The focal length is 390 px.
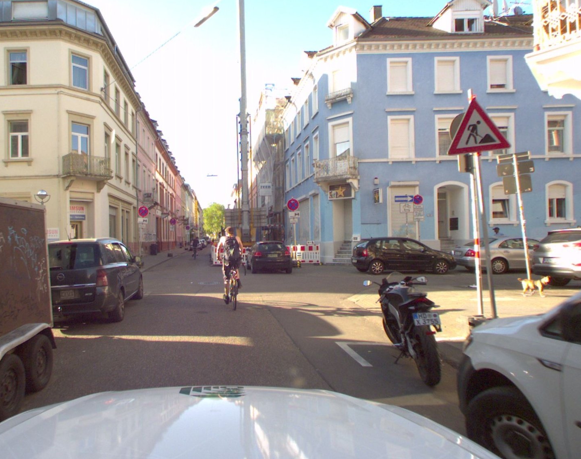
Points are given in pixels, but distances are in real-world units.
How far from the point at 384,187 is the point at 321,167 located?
126 inches

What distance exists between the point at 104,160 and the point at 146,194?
13.6 m

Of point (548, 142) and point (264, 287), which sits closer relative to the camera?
point (264, 287)

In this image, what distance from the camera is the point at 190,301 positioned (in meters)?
9.12

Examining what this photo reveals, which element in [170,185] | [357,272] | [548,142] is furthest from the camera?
[170,185]

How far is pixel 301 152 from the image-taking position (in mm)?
26982

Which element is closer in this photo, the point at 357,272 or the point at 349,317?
the point at 349,317

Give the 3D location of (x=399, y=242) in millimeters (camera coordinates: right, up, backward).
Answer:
(4089, -507, -16703)

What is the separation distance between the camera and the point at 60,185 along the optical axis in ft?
57.9

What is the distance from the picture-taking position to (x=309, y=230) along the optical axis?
24.8m

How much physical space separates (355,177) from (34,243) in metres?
17.3

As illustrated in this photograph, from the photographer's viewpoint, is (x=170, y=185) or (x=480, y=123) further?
(x=170, y=185)

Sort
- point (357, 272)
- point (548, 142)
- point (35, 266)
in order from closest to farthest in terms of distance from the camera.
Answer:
1. point (35, 266)
2. point (357, 272)
3. point (548, 142)

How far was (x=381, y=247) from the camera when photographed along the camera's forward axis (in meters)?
16.3

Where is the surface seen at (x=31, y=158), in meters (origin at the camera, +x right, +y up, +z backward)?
(-12.79, 3.51, -17.36)

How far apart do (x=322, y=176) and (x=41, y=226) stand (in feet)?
56.8

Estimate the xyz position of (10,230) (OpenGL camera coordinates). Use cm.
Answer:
(-286, 0, -355)

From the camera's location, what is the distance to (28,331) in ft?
11.3

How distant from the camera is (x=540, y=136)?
2226 centimetres

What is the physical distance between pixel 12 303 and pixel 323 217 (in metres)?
18.9

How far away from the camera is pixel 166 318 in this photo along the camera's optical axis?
7156mm

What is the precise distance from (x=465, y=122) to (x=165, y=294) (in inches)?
311

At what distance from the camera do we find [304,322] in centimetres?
734
